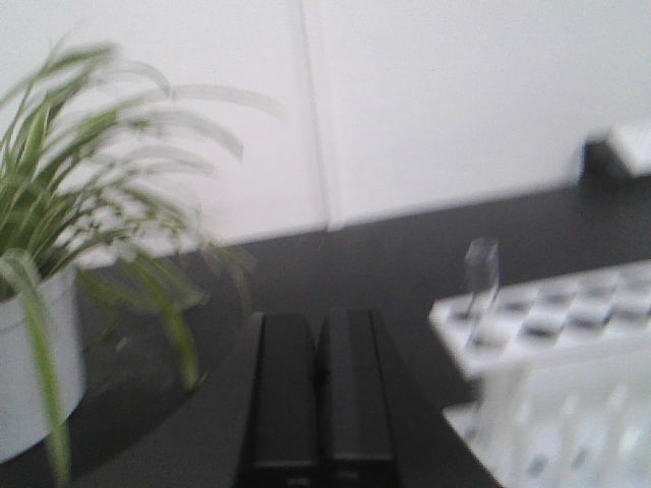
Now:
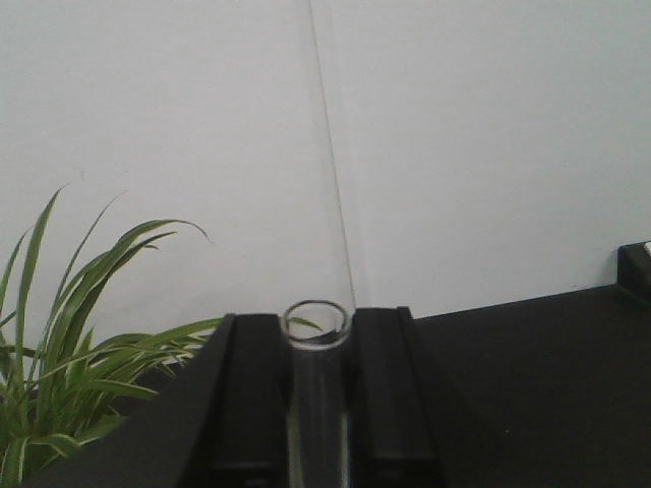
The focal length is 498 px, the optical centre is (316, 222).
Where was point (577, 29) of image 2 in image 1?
out of view
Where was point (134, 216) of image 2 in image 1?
[104, 96]
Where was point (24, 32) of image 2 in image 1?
out of view
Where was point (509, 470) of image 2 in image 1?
on the gripper
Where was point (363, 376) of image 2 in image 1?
on the gripper
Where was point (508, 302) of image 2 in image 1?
[476, 201]
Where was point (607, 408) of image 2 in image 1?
[566, 260]
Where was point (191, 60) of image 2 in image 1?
out of view
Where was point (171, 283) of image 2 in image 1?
[142, 170]
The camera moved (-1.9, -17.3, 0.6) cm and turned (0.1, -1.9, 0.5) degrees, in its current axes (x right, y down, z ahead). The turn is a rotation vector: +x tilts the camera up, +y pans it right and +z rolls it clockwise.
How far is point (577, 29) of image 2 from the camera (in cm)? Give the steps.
Same point in image 1: out of view, so can't triangulate
Depth ≈ 73.7 cm
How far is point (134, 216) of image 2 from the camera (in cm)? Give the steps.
Same point in image 1: (104, 96)
Lens distortion: small
Corrected for the turn = (104, 96) rotated by (-0.1, 1.9, -0.5) degrees = (122, 100)
Shift in y = 100 - 216 = -116 px
Pixels from centre = 100 - 222 = -122 px
Depth = (focal length * move down - pixels from centre * move ahead) / shift = (498 * (-17.3) - (-122) * 0.6) / (-116) = (-8615.4 - (-73.2)) / (-116) = -8542.2 / (-116) = 73.6 cm
